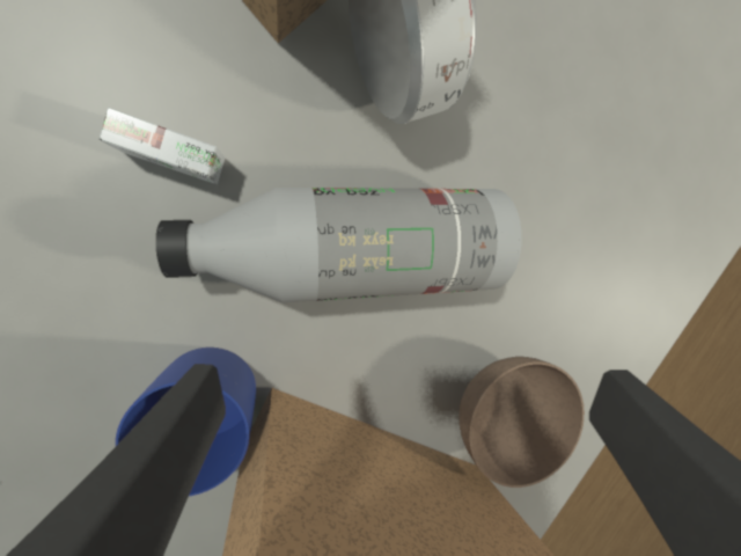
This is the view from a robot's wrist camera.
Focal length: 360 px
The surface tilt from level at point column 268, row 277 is 40°.
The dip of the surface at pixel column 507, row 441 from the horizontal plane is 45°.
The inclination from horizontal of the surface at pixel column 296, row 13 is 90°.
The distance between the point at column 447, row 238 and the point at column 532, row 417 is 17.8 centimetres.
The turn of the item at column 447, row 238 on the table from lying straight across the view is 1°.
